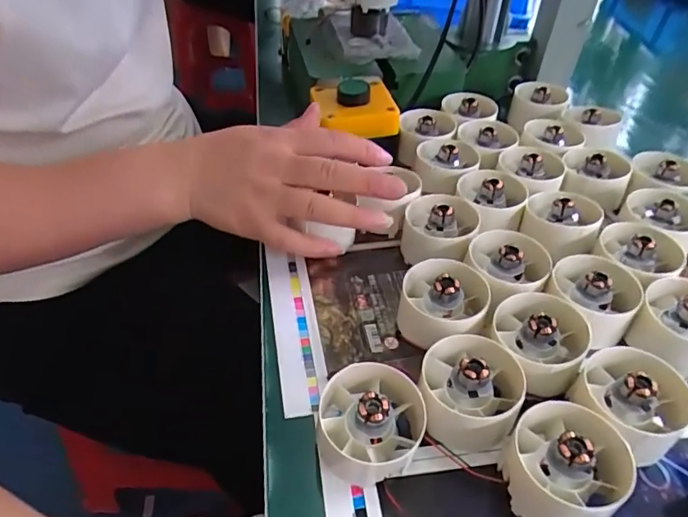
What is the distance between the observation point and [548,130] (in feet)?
1.420

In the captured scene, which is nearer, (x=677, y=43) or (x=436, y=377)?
(x=436, y=377)

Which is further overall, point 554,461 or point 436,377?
point 436,377

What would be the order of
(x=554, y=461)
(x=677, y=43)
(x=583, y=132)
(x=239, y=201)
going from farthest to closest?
(x=677, y=43) → (x=583, y=132) → (x=239, y=201) → (x=554, y=461)

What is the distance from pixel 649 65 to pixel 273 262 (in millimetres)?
1338

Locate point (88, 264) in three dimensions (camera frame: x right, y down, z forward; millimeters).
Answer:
(-254, 6, 496)

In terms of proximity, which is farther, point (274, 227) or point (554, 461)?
point (274, 227)

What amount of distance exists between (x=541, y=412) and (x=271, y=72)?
0.599 metres

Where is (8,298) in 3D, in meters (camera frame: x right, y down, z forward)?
(-0.319, 0.038, 0.473)

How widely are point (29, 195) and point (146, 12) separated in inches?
13.33

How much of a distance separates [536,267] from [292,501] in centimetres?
21.2

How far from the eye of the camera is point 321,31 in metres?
0.535

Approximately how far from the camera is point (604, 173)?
0.403 meters

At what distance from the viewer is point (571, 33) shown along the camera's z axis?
51.6 cm

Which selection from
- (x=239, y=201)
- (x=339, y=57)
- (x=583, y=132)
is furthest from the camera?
(x=339, y=57)

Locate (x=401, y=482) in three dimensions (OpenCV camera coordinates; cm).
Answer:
(2.9, 11.3, 25.0)

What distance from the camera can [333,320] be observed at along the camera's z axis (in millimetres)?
328

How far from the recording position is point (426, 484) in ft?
0.822

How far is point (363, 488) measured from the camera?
0.805ft

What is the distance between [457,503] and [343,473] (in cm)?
5.8

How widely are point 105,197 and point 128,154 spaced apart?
0.033 metres

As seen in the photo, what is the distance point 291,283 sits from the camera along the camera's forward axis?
0.353m

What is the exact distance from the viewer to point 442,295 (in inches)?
11.56
